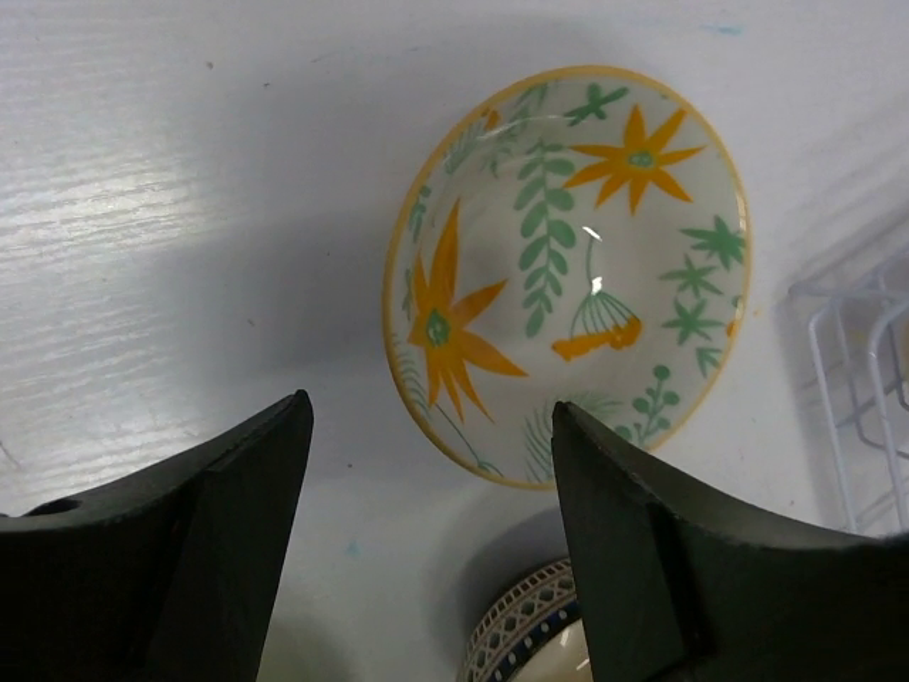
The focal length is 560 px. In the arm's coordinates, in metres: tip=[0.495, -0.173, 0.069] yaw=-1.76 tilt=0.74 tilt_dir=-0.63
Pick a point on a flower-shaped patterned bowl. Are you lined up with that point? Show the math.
Flower-shaped patterned bowl: at (570, 263)
Spot straight below the gripper: (426, 406)
Gap right in the picture ≈ 0.070 m
Gap up in the picture ≈ 0.035 m
Picture right, in the arm's axes = (cos(yaw), sin(yaw)) = (cos(-1.76), sin(-1.76)) = (-0.188, -0.982)
Picture up, in the arm's axes = (-sin(yaw), cos(yaw)) = (0.982, -0.188)
Move = gap right × picture right + gap up × picture up = 0.070 × (-0.188, -0.982) + 0.035 × (0.982, -0.188) = (0.021, -0.075) m
Target = tip + move = (0.495, -0.173) + (0.021, -0.075) = (0.516, -0.248) m
Length of the move = √(0.021² + (-0.075)²) = 0.078 m
Lined up (within 0.02 m)? 0.078 ≥ 0.02, so no
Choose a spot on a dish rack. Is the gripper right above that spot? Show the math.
Dish rack: at (857, 318)
Spot straight below the gripper: (426, 406)
Gap right in the picture ≈ 0.247 m
Gap up in the picture ≈ 0.003 m
Picture right, in the arm's axes = (cos(yaw), sin(yaw)) = (cos(-1.76), sin(-1.76)) = (-0.188, -0.982)
Picture up, in the arm's axes = (-sin(yaw), cos(yaw)) = (0.982, -0.188)
Move = gap right × picture right + gap up × picture up = 0.247 × (-0.188, -0.982) + 0.003 × (0.982, -0.188) = (-0.043, -0.243) m
Target = tip + move = (0.495, -0.173) + (-0.043, -0.243) = (0.452, -0.416) m
Length of the move = √((-0.043)² + (-0.243)²) = 0.247 m
Lined up (within 0.02 m)? 0.247 ≥ 0.02, so no
